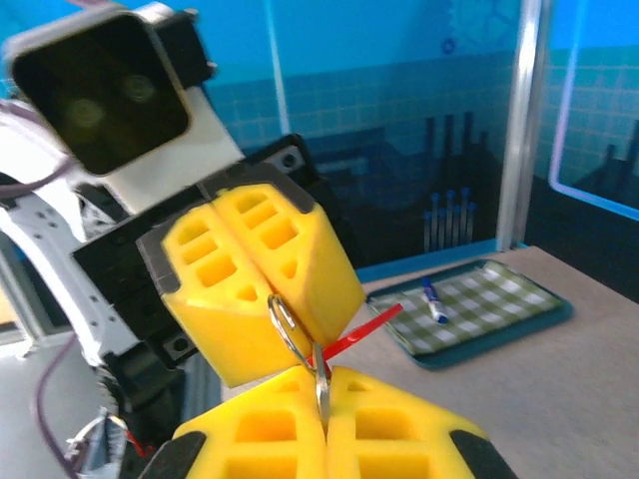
Of point (364, 96) and point (316, 219), the lower depth value goes to point (316, 219).
Of point (31, 39) and point (609, 145), the lower depth value goes to point (31, 39).
Of point (205, 419) and point (527, 462), the lower depth value goes to point (205, 419).
Point (577, 41) lies at roughly 68.2cm from the camera.
Taking depth into account, point (609, 145) and point (316, 219) are 76.0cm apart.
